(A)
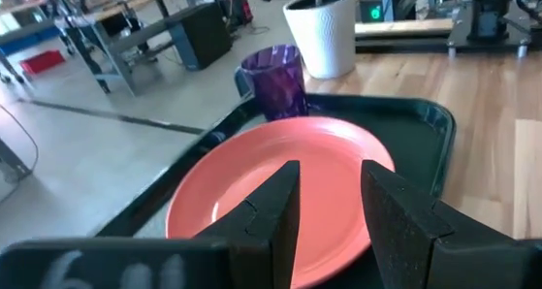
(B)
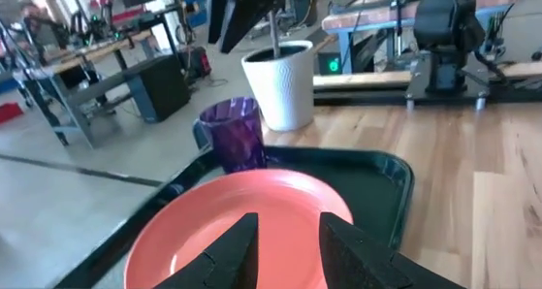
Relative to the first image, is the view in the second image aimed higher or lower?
Higher.
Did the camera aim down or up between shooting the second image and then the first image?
Down.
